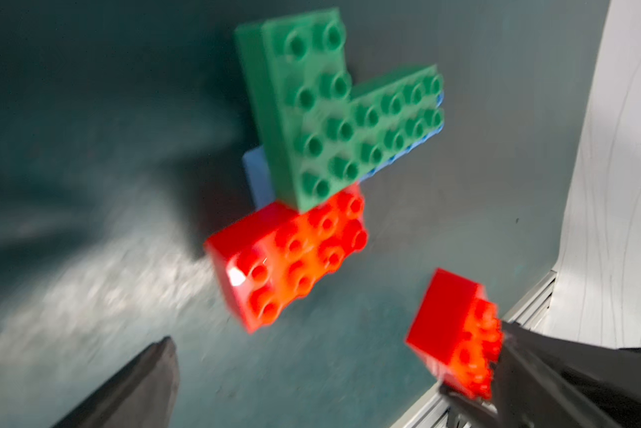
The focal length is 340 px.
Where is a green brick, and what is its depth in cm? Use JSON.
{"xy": [330, 126], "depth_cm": 12.1}
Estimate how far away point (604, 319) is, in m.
0.60
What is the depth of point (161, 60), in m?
0.12
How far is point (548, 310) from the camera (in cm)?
65.3
